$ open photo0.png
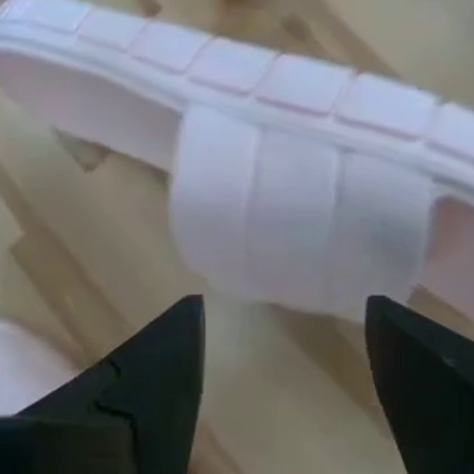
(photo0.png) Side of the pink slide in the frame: right.
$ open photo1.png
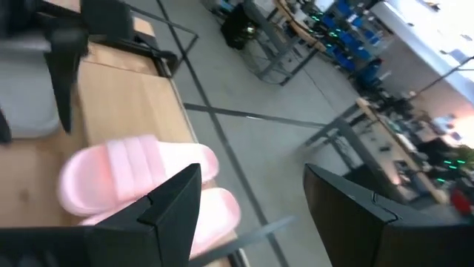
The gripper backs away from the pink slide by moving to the right.
